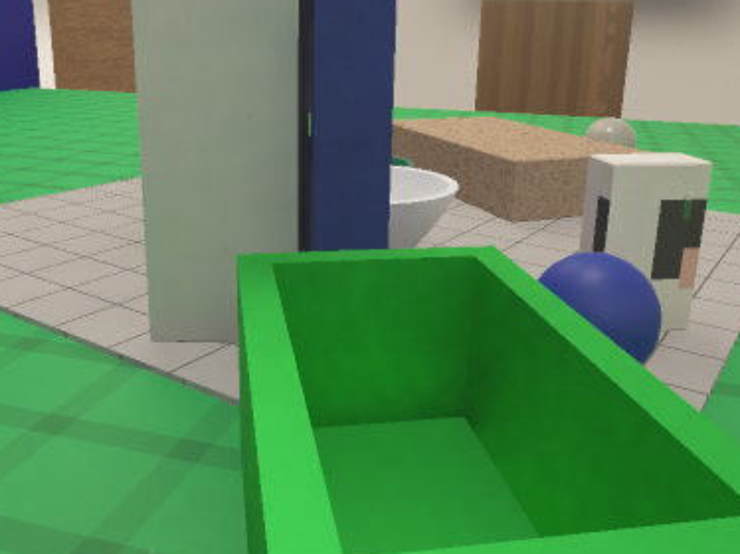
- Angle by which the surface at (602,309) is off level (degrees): 63 degrees
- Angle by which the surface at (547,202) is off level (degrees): 90 degrees
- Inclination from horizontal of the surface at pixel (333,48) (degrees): 90 degrees
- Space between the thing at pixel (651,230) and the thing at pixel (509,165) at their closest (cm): 13.4 centimeters
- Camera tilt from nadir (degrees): 71 degrees
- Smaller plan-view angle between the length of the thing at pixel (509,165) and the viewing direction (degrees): 24 degrees
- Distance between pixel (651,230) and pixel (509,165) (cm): 15.8 centimeters
